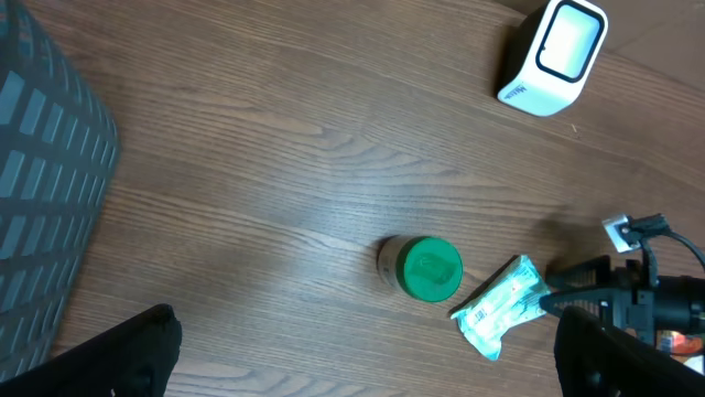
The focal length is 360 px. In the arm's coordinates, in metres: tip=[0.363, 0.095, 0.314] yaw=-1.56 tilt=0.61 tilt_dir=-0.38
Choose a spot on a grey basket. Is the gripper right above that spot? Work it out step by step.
Grey basket: at (60, 148)
Going straight down, the gripper lands at: (280, 257)
Gap right in the image ~ -0.155 m
Gap up in the image ~ 0.081 m
Image right, in the arm's axes = (cos(yaw), sin(yaw)) = (cos(-1.56), sin(-1.56)) = (0.011, -1.000)
Image up, in the arm's axes = (-sin(yaw), cos(yaw)) = (1.000, 0.011)
Move = gap right * image right + gap up * image up = -0.155 * (0.011, -1.000) + 0.081 * (1.000, 0.011) = (0.079, 0.156) m
Target = tip + move = (0.363, 0.095) + (0.079, 0.156) = (0.442, 0.251) m
Length of the move = sqrt(0.079**2 + 0.156**2) = 0.175 m
Lined up (within 0.02 m)? 0.175 >= 0.02, so no
